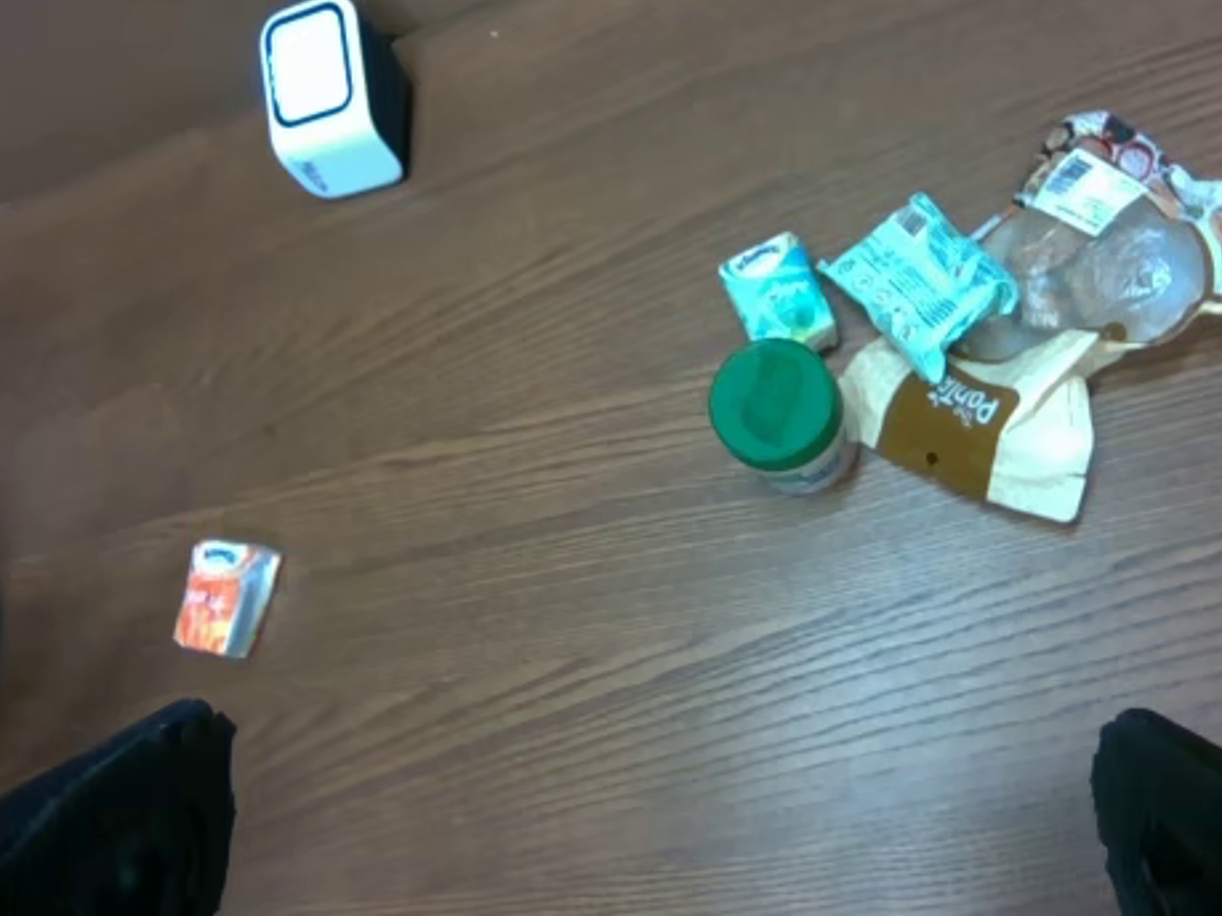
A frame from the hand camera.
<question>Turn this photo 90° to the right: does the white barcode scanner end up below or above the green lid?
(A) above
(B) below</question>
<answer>(A)</answer>
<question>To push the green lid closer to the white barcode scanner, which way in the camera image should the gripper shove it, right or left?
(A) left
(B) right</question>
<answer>(A)</answer>
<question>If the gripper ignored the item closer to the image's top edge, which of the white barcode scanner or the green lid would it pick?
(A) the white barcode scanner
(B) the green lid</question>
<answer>(B)</answer>
